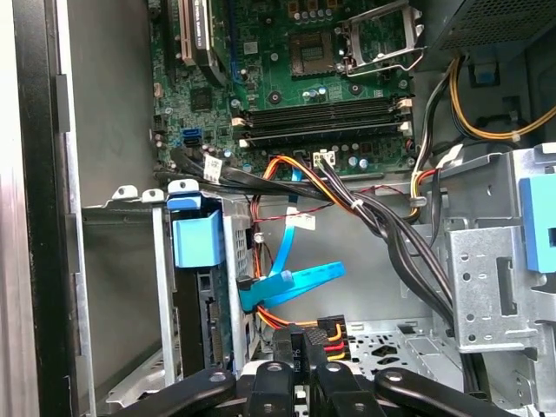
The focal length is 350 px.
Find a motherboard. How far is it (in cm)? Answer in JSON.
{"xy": [269, 93], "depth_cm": 33.0}
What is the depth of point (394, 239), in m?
0.231
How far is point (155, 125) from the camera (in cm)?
33.2
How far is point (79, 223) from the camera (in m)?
0.186
